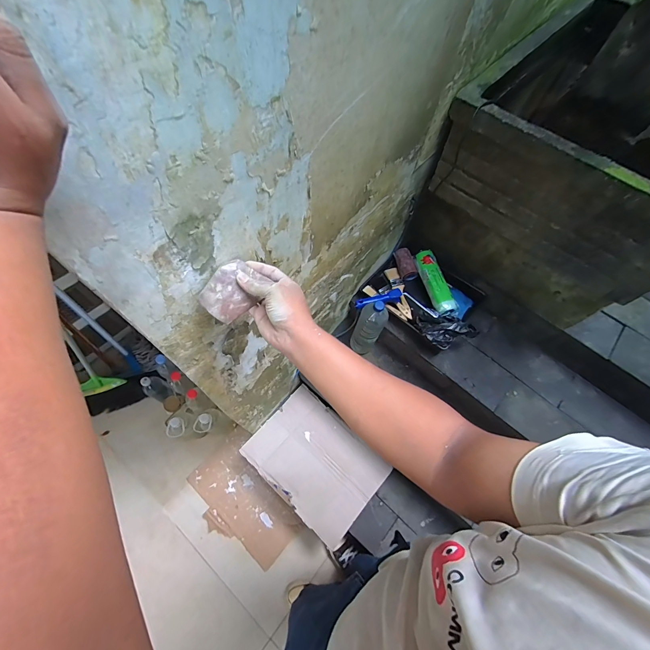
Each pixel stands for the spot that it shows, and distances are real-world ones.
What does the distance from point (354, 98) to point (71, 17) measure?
1.128 ft

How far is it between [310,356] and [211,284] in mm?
168

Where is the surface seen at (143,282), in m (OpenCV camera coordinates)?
(-0.203, -0.048, 0.352)

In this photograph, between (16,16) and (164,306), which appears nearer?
(16,16)

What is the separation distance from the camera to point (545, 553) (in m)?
0.205

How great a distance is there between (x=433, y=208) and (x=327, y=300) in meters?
0.429

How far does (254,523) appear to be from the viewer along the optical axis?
1228mm

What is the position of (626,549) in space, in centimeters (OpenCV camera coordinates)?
(17.6, 13.1, 18.3)

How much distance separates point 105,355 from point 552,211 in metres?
1.575

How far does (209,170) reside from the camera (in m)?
0.331

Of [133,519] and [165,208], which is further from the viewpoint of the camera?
[133,519]

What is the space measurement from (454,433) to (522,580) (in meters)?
0.176

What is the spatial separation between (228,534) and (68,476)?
1.339 meters

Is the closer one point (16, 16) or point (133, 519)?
point (16, 16)

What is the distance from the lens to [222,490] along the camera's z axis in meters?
1.278

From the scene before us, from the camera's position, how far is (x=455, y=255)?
1052 millimetres

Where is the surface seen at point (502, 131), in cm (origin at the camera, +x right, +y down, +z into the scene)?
(37.8, -41.3, 66.7)

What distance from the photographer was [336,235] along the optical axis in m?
0.688

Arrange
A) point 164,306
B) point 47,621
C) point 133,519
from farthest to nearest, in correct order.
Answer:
point 133,519
point 164,306
point 47,621

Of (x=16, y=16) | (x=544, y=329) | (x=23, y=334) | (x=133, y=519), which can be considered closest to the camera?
(x=23, y=334)

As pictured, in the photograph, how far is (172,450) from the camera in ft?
4.367

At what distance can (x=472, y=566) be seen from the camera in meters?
0.235

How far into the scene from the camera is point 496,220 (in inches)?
32.95
